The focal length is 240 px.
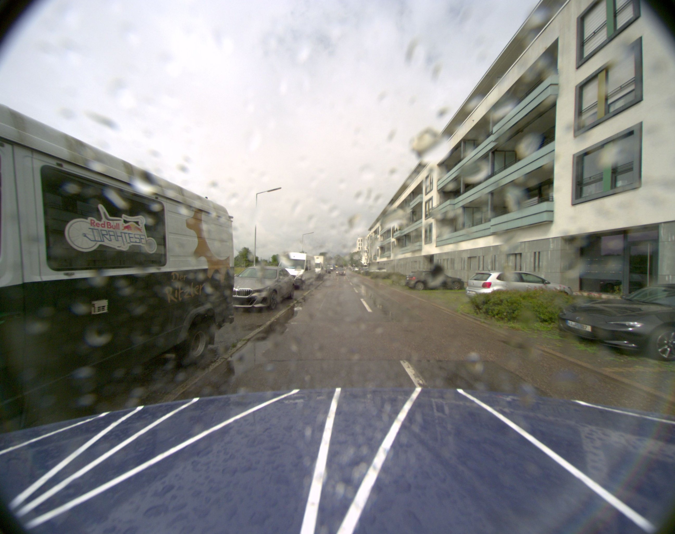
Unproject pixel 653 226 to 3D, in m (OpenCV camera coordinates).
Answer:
(12.55, -1.72, 9.45)

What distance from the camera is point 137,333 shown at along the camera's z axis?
2.57 m

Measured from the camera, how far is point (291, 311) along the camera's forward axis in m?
9.10

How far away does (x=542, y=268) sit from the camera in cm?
1427

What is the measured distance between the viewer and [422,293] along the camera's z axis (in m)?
15.3

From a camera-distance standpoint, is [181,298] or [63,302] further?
[181,298]

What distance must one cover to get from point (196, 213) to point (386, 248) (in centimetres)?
6616

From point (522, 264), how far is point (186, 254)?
63.6 feet

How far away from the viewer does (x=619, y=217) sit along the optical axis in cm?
1033

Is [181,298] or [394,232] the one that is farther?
[394,232]

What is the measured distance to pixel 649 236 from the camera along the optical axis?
920 centimetres

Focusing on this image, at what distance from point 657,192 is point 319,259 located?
2437 cm

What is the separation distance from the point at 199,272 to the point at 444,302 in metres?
10.6

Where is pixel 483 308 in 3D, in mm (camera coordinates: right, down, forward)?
(4475, 1206, 7323)

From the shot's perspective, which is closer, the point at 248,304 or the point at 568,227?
the point at 248,304

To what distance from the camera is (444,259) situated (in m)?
28.0

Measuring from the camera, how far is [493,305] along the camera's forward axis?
6.98 meters

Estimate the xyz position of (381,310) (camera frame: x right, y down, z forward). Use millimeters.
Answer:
(1584, 1523, 8891)

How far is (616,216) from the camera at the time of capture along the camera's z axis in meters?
10.4

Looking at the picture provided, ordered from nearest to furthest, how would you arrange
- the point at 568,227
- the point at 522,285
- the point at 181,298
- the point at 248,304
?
1. the point at 181,298
2. the point at 248,304
3. the point at 522,285
4. the point at 568,227

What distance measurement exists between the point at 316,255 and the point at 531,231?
2010cm

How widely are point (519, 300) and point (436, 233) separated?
25291 mm

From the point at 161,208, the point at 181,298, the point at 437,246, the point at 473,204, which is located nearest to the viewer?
the point at 161,208
